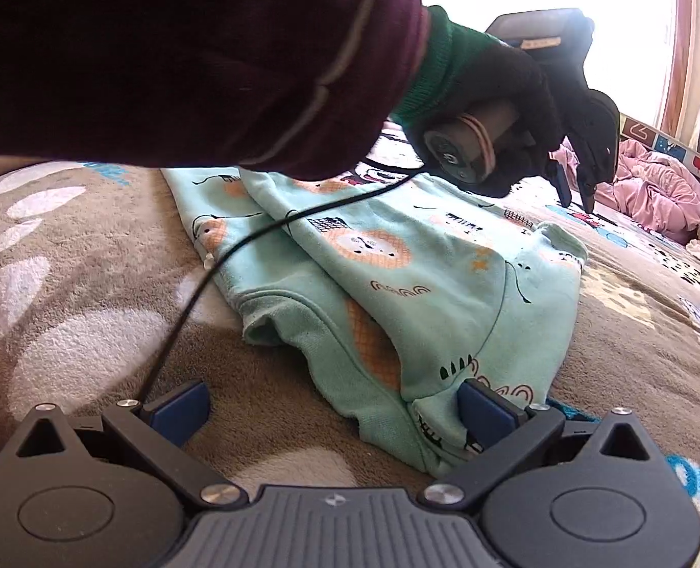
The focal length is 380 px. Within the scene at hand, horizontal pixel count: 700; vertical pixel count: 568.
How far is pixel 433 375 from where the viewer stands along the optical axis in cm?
14.2

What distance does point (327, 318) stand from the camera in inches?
6.41

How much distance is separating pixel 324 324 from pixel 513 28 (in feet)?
0.779

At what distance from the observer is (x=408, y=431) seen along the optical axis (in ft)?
0.430

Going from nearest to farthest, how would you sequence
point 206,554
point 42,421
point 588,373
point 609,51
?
point 206,554, point 42,421, point 588,373, point 609,51

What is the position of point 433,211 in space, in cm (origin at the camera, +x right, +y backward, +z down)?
(8.5, -37.6, -7.4)

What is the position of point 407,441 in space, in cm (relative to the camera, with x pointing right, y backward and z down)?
(2.1, -12.8, 5.7)

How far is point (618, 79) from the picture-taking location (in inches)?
50.80

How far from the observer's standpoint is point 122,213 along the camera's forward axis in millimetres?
254

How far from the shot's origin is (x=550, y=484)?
53 millimetres

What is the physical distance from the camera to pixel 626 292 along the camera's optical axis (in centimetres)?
34.5

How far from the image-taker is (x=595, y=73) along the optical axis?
133.8 cm

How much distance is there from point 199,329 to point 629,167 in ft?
5.356

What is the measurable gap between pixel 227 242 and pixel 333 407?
0.391ft

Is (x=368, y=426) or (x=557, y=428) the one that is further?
(x=368, y=426)

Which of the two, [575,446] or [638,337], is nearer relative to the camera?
[575,446]

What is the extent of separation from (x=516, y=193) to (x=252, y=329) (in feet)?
2.215

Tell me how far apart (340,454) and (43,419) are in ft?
0.316

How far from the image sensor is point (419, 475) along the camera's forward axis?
0.395 feet

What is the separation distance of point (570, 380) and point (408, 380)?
113 mm

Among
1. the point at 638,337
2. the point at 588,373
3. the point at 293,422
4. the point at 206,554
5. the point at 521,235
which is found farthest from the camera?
the point at 521,235

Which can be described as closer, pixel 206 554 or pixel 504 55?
pixel 206 554

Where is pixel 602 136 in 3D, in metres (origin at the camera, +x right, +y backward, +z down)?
(0.186, -0.219, -0.108)
